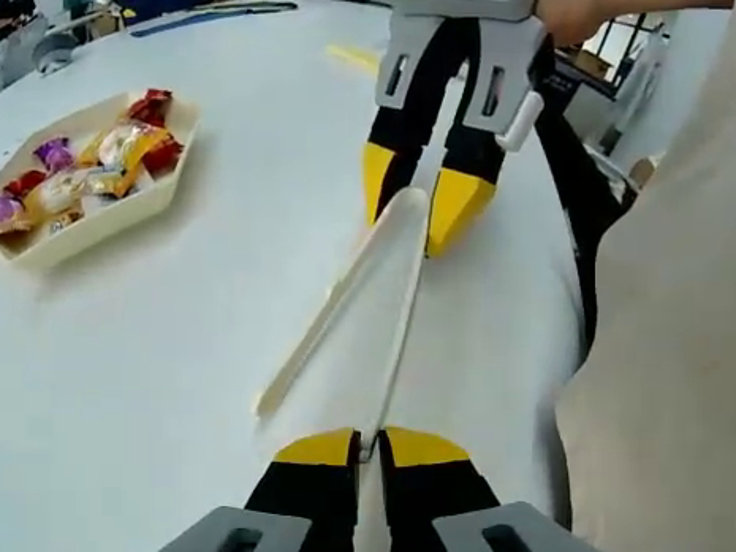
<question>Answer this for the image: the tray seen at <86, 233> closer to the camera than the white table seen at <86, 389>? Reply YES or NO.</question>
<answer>NO.</answer>
